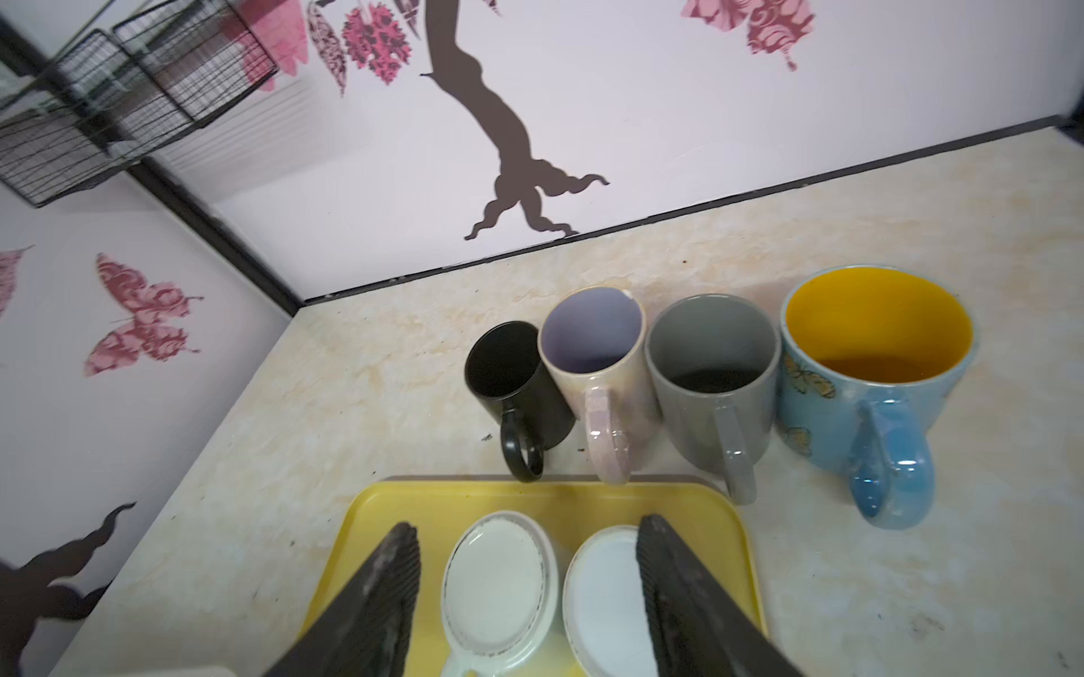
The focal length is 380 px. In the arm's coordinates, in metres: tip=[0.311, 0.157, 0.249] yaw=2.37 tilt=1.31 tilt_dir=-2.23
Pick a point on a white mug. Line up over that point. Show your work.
White mug: at (506, 567)
Where the gripper would land: (635, 638)
Offset right in the image ≈ -0.077 m
Offset up in the image ≈ 0.042 m
Image right, in the arm's axes = (cos(yaw), sin(yaw)) = (cos(2.37), sin(2.37)) = (-0.717, 0.697)
Image up, in the arm's axes = (-sin(yaw), cos(yaw)) = (-0.697, -0.717)
Move = offset right × image right + offset up × image up = -0.077 × (-0.717, 0.697) + 0.042 × (-0.697, -0.717) = (0.026, -0.084) m
Target = tip + move = (0.311, 0.157) + (0.026, -0.084) = (0.337, 0.073) m
Distance to move = √(0.026² + (-0.084)²) = 0.088 m
Lined up before moving (within 0.02 m)? 0.088 ≥ 0.02, so no
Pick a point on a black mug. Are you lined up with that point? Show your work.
Black mug: at (532, 405)
Where the gripper would land: (635, 638)
Offset right in the image ≈ -0.059 m
Offset up in the image ≈ 0.156 m
Image right, in the arm's axes = (cos(yaw), sin(yaw)) = (cos(2.37), sin(2.37)) = (-0.717, 0.697)
Image up, in the arm's axes = (-sin(yaw), cos(yaw)) = (-0.697, -0.717)
Move = offset right × image right + offset up × image up = -0.059 × (-0.717, 0.697) + 0.156 × (-0.697, -0.717) = (-0.066, -0.153) m
Target = tip + move = (0.311, 0.157) + (-0.066, -0.153) = (0.245, 0.004) m
Distance to move = √((-0.066)² + (-0.153)²) = 0.167 m
Lined up (within 0.02 m)? 0.167 ≥ 0.02, so no
